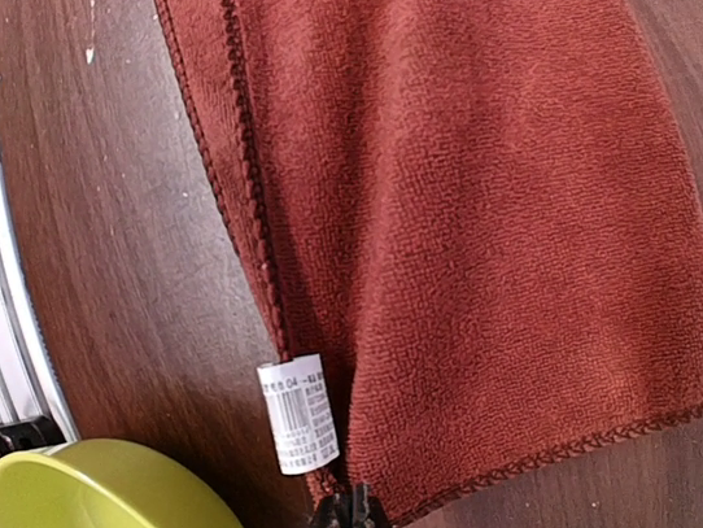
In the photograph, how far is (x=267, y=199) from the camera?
0.12m

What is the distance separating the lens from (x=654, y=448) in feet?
0.38

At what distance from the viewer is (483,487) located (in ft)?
0.38

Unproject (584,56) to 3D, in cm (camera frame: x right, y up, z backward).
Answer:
(6.5, 5.8, -10.2)

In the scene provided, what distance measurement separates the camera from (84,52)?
140mm

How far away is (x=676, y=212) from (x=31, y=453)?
0.685 feet

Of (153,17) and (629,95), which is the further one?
(153,17)

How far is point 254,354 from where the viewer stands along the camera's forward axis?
0.14 meters

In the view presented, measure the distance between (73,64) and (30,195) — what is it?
0.06 meters

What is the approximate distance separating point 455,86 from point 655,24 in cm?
7.8

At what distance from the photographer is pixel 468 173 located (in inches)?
4.27

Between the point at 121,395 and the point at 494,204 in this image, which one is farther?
the point at 121,395

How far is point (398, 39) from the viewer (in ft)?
0.35

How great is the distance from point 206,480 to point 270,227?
10.0 cm

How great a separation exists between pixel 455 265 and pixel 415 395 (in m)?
0.04

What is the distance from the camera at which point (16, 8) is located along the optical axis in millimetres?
147

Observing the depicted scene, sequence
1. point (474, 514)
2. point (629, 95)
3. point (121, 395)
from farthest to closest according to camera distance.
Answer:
point (121, 395), point (474, 514), point (629, 95)

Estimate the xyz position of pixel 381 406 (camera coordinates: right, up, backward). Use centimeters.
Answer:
(0.8, -3.7, -10.9)

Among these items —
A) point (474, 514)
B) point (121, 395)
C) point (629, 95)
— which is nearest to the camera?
point (629, 95)

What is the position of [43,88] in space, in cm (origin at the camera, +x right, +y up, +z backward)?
(-13.1, 7.6, -14.5)

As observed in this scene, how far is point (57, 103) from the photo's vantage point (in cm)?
14.4

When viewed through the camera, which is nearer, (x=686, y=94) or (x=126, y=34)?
(x=686, y=94)

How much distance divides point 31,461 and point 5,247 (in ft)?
0.33
